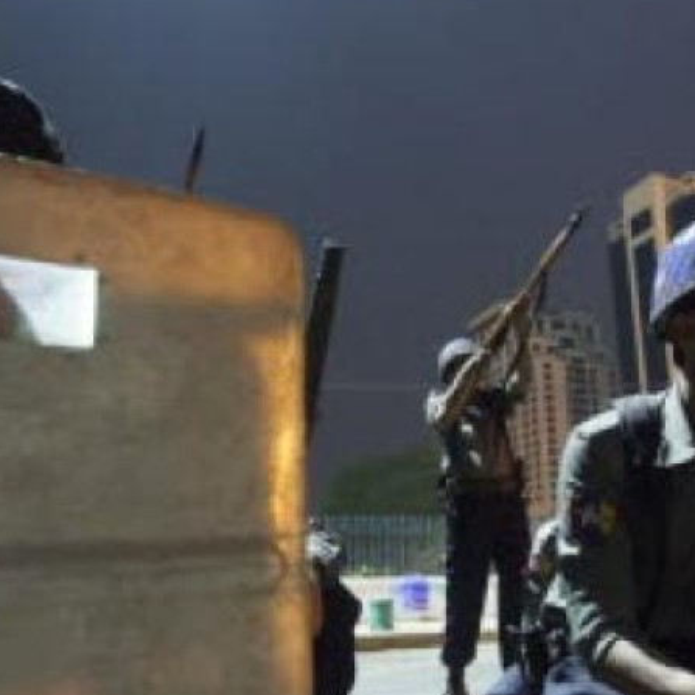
Operator: I need to know: is the rifle located at column 321, row 327 over 20 feet from the camera?
Robot: No
Operator: I need to know: is the policeman holding shield located at column 660, row 618 over 5 feet from the camera?
Robot: Yes
Operator: I need to know: is the surface at column 59, row 454 over 6 feet from the camera?
Robot: No
Operator: I need to know: is the surface at column 212, row 299 over 2.3 feet from the camera?
Robot: Yes
